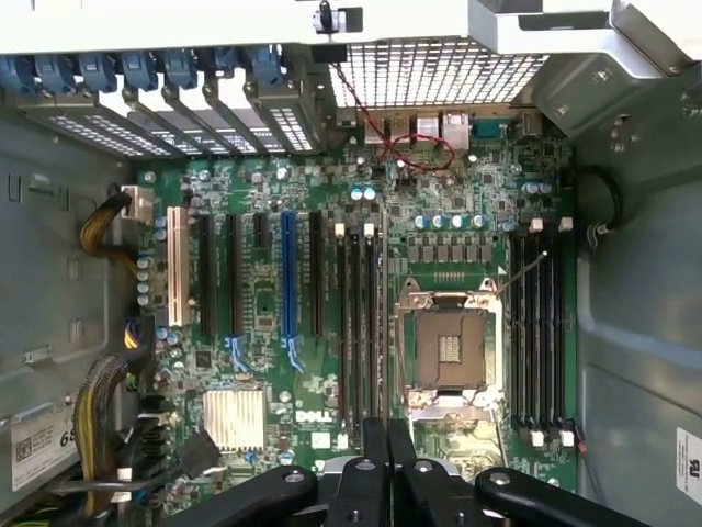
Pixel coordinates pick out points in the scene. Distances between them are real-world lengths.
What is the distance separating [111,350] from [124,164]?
136 millimetres

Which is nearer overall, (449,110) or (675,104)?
(675,104)

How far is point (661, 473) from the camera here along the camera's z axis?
0.728 ft

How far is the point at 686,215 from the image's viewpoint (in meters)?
0.20

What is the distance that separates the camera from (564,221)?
11.47 inches

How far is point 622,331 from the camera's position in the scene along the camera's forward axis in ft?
0.85

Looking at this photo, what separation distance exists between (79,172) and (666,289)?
1.126 feet

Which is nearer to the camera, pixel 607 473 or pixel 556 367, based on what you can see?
pixel 607 473

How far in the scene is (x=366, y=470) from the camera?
9.7cm

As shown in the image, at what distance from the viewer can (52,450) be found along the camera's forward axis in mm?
249

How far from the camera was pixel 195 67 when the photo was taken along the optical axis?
20.4 cm

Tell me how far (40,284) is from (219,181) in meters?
0.14

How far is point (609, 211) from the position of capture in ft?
0.89

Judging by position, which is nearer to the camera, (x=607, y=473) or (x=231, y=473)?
(x=607, y=473)

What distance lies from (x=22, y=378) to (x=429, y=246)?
0.26 meters

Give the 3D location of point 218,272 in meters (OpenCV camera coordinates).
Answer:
(-0.098, 0.003, 0.323)

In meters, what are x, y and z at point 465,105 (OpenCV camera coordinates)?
(0.075, -0.105, 0.279)

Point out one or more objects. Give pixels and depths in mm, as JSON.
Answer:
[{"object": "socket", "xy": [449, 349], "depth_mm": 315}, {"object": "ram", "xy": [381, 331], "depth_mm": 317}]
